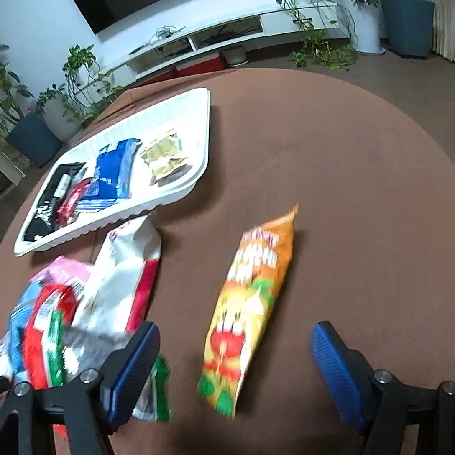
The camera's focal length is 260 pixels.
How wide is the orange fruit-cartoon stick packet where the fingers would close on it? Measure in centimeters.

2.7cm.

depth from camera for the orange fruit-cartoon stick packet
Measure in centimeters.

13.0cm.

